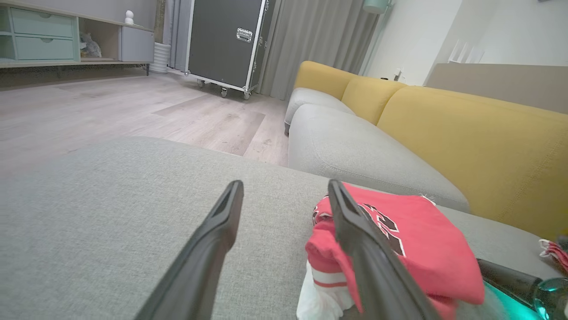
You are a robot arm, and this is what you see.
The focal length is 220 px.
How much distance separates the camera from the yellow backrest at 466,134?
33.0 inches

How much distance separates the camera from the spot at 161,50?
102.0 inches

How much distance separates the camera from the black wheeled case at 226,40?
88.2 inches

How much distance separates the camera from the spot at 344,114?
56.9 inches

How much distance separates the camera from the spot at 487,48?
57.3 inches

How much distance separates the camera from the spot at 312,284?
7.5 inches

